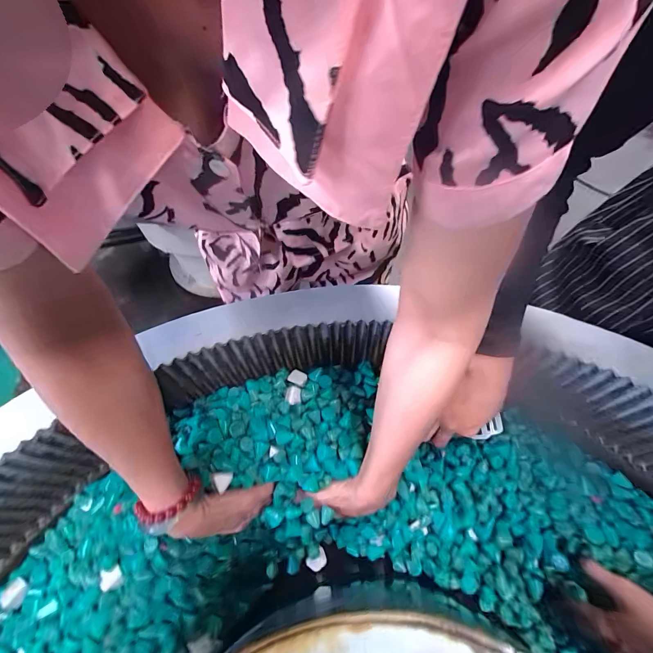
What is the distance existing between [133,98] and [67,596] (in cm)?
49.1

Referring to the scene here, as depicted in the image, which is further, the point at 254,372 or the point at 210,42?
the point at 254,372

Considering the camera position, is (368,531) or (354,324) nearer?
(354,324)

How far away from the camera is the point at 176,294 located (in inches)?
53.46

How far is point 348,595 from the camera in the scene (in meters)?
0.398

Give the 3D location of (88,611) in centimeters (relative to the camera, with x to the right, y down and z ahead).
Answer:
(-26.1, 31.3, 34.3)

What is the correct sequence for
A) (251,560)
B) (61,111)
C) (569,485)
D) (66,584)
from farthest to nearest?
(251,560), (569,485), (66,584), (61,111)

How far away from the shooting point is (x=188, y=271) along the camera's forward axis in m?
1.315

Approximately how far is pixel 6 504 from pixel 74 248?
0.353 m

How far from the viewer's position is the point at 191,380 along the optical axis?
40.3cm

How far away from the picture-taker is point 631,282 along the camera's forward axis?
34.5 cm

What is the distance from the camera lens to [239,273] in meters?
0.520

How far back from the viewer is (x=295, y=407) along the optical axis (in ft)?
1.299

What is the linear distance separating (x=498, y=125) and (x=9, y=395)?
1837mm

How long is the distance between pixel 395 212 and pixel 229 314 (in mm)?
277

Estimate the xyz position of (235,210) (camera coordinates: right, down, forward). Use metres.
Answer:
(-0.071, -0.091, 0.245)

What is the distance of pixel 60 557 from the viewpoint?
0.364 meters

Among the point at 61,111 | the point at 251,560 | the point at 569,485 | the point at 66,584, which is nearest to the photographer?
the point at 61,111

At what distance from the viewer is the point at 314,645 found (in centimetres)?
21.5

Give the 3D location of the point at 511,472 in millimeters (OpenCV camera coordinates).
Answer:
(241, 190, 406)

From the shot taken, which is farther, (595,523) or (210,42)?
(595,523)

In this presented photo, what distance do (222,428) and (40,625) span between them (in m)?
0.276

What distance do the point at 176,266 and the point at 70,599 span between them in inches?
47.57
